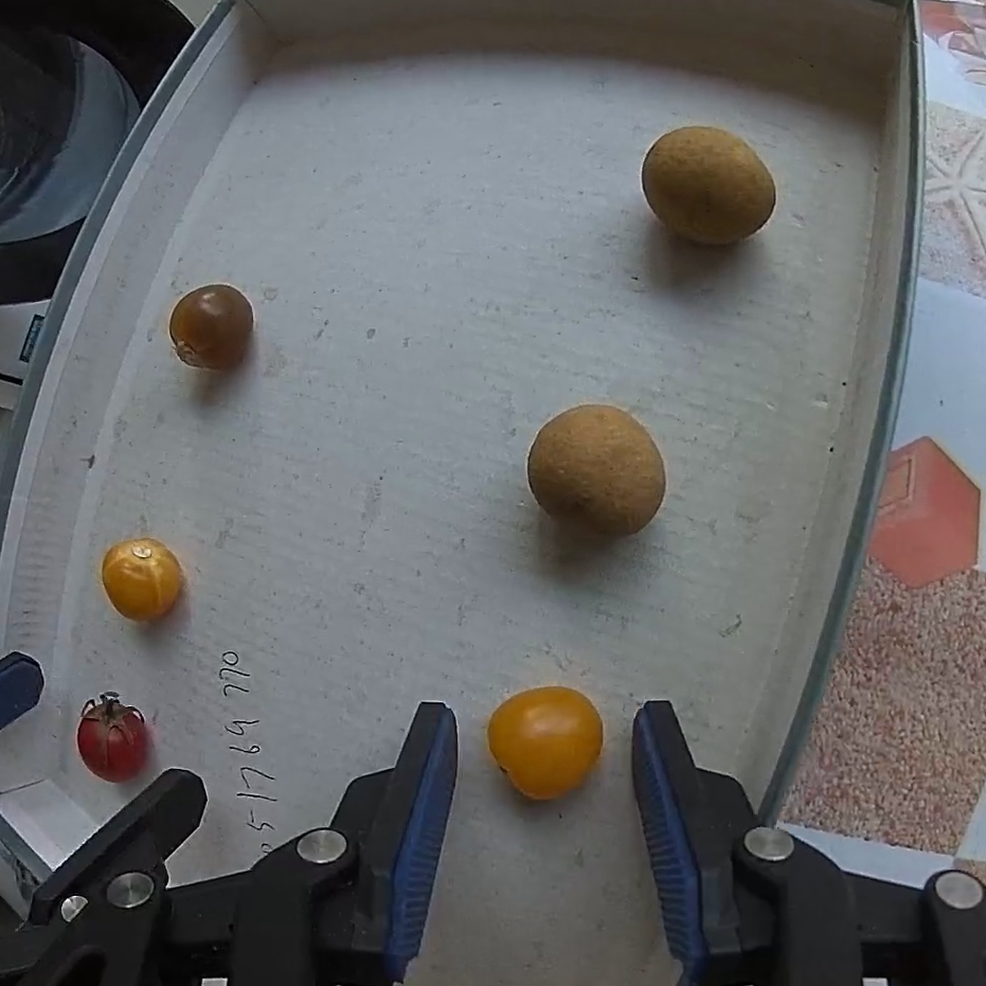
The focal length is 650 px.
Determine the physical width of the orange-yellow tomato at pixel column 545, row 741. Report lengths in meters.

The width across the orange-yellow tomato at pixel column 545, row 741 works out to 0.022 m.

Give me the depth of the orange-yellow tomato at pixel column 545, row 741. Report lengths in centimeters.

The depth of the orange-yellow tomato at pixel column 545, row 741 is 11.6 cm.

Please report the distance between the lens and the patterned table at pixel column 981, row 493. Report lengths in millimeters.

Looking through the camera, the patterned table at pixel column 981, row 493 is about 118 mm away.

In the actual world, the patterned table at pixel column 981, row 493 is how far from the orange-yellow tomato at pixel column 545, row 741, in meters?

The patterned table at pixel column 981, row 493 and the orange-yellow tomato at pixel column 545, row 741 sit about 0.106 m from each other.

